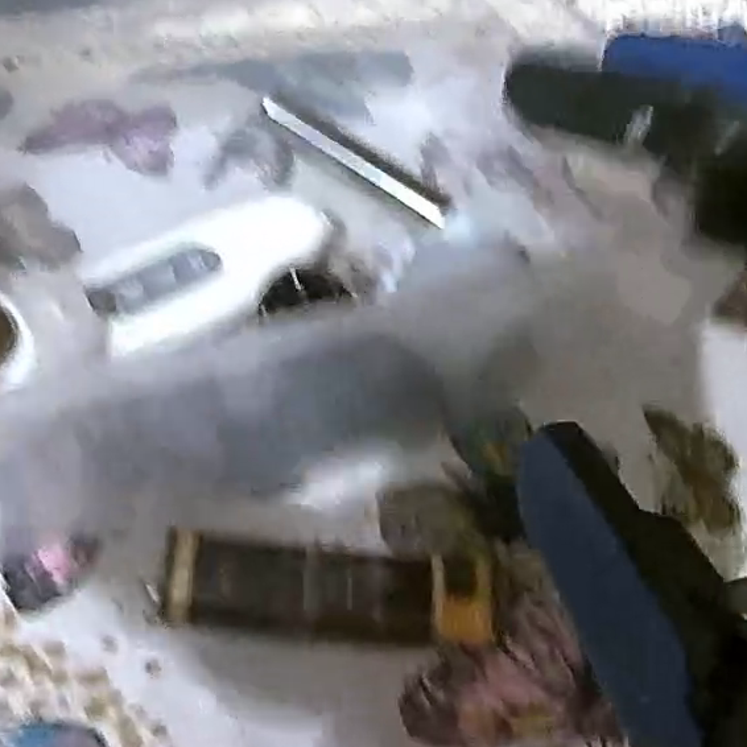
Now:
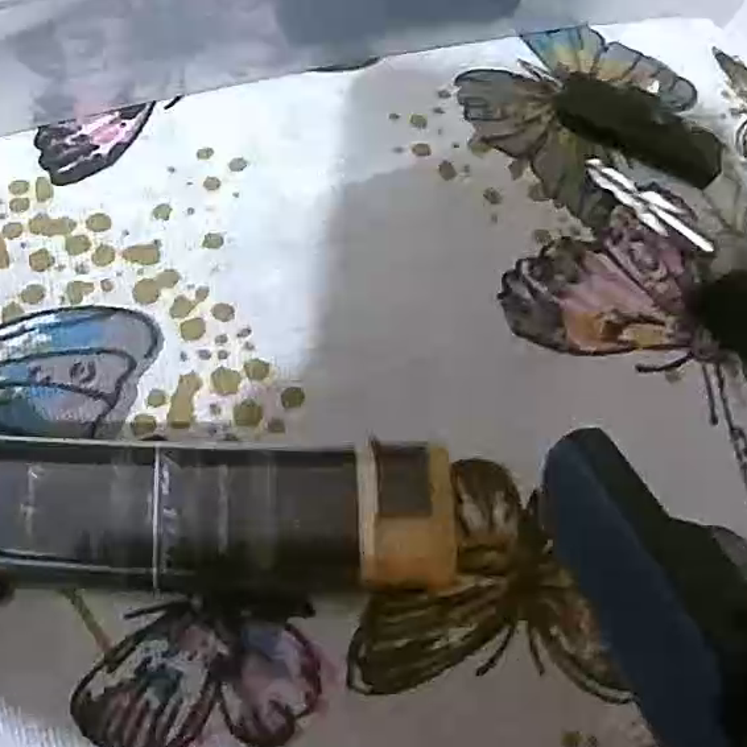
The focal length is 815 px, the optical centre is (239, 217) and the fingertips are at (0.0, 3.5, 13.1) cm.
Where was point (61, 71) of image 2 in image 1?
[23, 505]
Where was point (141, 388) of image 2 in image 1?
out of view
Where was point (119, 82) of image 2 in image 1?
[73, 517]
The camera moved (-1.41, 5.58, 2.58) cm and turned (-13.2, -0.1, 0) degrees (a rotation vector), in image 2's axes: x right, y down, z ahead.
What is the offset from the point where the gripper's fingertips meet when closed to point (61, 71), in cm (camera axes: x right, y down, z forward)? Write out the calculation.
Same point in image 1: (23, 505)
Lens distortion: too large to triangulate
Estimated depth ≈ 14.9 cm
Right of the camera = (x - centre x) * depth / focal length = (61 - 239) * 14.9 / 815 = -3.3 cm
Down from the camera = (y - centre y) * depth / focal length = (71 - 217) * 14.9 / 815 = -2.7 cm
Offset = (right, down, depth) - fingertips = (-3.3, -2.7, 14.9) - (0.0, 3.5, 13.1) = (-3.3, -6.2, 1.8) cm
Would closing now pinch that exact spot? no
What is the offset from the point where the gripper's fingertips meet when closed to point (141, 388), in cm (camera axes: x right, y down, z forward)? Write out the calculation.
Same point in image 1: out of view, so can't triangulate
Estimated depth ≈ 13.3 cm
Right of the camera = (x - centre x) * depth / focal length = (141 - 239) * 13.3 / 815 = -1.6 cm
Down from the camera = (y - centre y) * depth / focal length = (388 - 217) * 13.3 / 815 = 2.8 cm
Offset = (right, down, depth) - fingertips = (-1.6, 2.8, 13.3) - (0.0, 3.5, 13.1) = (-1.6, -0.7, 0.2) cm
Would closing now pinch that exact spot? yes
